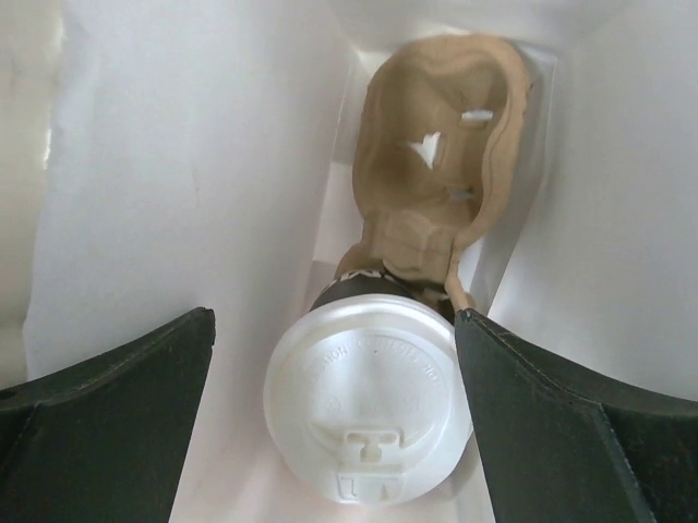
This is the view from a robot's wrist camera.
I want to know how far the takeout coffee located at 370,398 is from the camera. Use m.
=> The depth is 0.153 m.
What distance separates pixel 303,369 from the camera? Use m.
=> It's roughly 0.153 m from the lens.
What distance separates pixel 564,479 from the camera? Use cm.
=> 7.6 cm, roughly.
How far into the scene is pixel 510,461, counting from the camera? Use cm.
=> Looks like 10.1 cm.
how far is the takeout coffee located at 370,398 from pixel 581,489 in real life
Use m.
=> Roughly 0.089 m.
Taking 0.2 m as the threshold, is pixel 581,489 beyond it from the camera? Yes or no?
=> No
